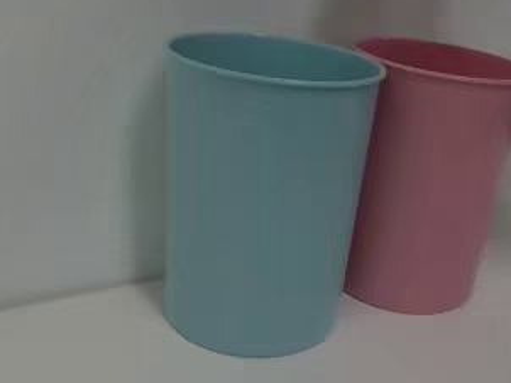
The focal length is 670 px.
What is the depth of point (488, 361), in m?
0.52
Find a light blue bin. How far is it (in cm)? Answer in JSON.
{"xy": [266, 168], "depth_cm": 42.9}
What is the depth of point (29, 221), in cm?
50.6
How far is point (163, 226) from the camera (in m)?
0.54
